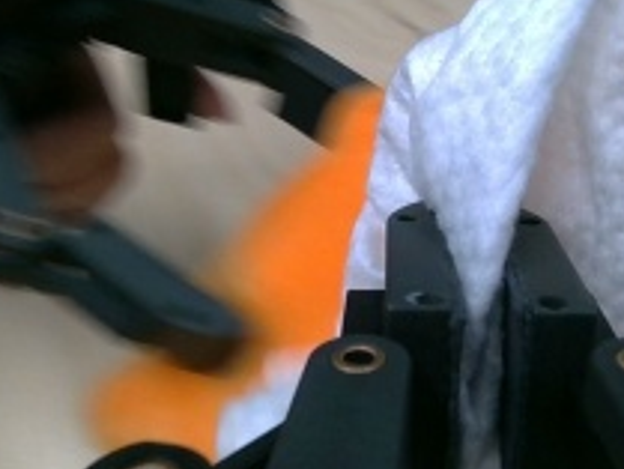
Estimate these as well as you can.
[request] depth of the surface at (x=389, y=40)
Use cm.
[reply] 37.0
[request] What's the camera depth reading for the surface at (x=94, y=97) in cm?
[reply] 19.0
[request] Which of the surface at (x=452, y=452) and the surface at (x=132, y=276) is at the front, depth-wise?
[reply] surface at (x=452, y=452)
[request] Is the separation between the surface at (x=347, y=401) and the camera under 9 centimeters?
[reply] Yes
